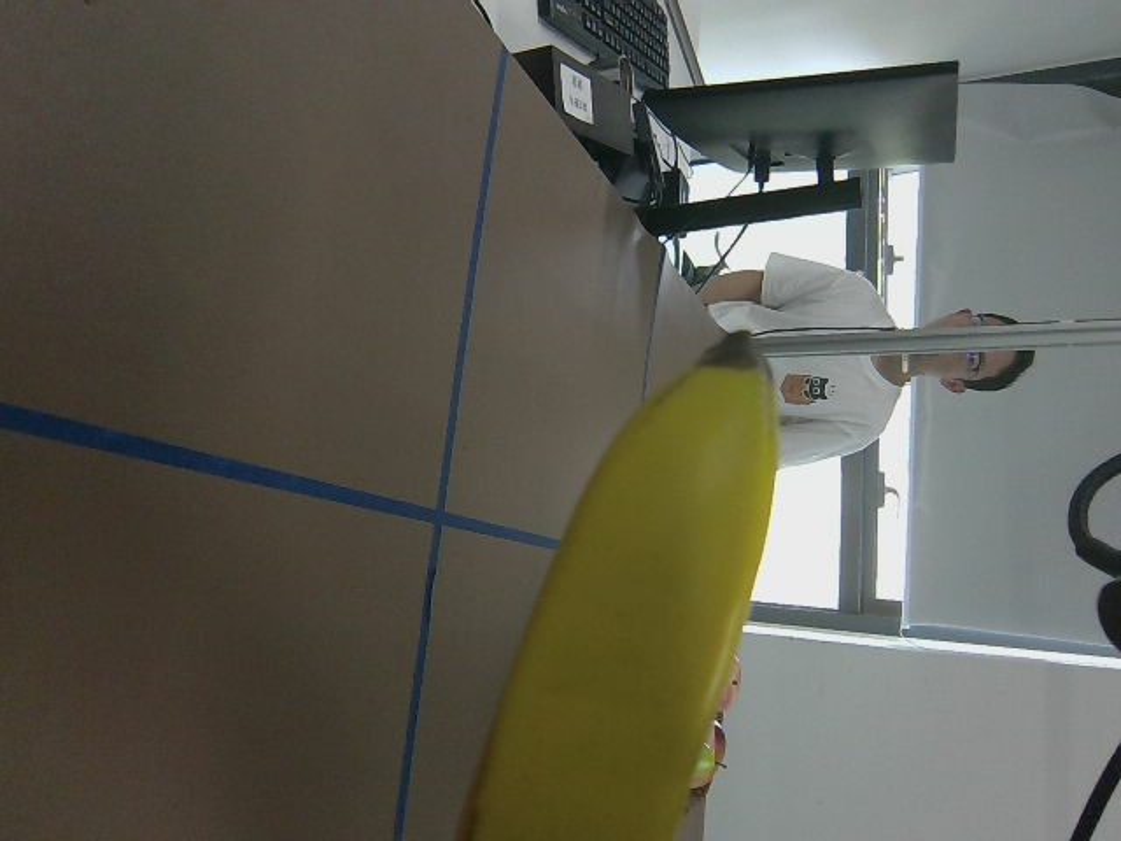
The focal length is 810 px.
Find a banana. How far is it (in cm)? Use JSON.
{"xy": [617, 684], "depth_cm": 12.7}
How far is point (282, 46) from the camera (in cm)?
46.2
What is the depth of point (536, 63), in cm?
87.5
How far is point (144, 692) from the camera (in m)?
0.386
